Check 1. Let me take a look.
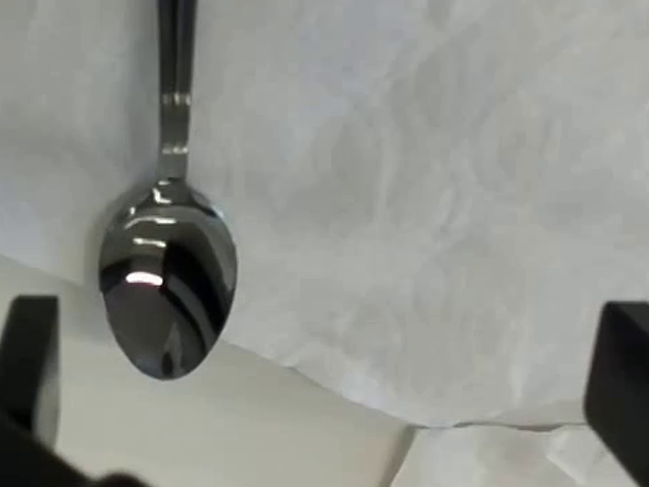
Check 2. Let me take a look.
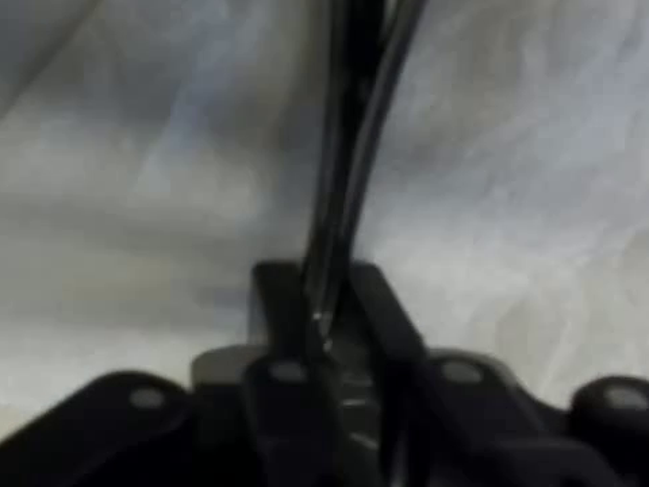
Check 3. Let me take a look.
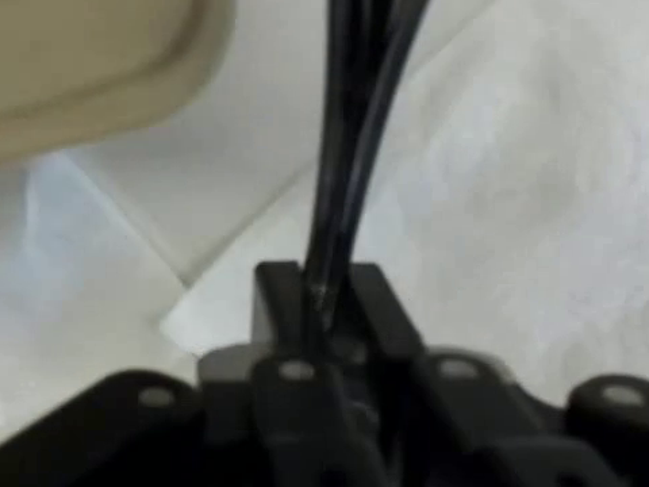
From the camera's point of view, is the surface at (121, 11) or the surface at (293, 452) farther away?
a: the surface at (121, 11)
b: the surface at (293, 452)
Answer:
a: the surface at (121, 11)
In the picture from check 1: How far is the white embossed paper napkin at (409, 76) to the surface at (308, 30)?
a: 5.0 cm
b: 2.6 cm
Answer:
b: 2.6 cm
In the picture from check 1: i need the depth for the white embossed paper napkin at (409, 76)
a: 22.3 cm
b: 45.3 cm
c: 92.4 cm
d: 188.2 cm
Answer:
a: 22.3 cm
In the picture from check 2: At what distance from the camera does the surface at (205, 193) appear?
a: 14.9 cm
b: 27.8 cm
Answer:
a: 14.9 cm
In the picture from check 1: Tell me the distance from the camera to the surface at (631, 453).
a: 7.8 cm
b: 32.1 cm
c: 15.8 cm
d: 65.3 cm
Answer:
c: 15.8 cm
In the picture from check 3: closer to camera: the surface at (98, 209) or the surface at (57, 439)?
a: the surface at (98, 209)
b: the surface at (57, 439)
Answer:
b: the surface at (57, 439)
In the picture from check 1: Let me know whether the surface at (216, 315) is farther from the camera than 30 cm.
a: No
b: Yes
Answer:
a: No
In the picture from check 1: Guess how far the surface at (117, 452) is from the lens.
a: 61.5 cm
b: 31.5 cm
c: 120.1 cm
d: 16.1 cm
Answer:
b: 31.5 cm
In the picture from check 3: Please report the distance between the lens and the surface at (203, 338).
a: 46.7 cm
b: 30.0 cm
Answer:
b: 30.0 cm
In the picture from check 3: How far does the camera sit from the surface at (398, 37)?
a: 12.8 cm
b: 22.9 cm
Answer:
a: 12.8 cm
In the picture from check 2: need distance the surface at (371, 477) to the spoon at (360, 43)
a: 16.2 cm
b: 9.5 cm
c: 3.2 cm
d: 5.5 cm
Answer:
d: 5.5 cm
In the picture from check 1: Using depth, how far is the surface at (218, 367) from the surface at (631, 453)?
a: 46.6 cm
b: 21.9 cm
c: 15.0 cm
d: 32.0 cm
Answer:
c: 15.0 cm
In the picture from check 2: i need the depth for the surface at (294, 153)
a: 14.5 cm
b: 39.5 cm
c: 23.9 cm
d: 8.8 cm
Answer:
a: 14.5 cm
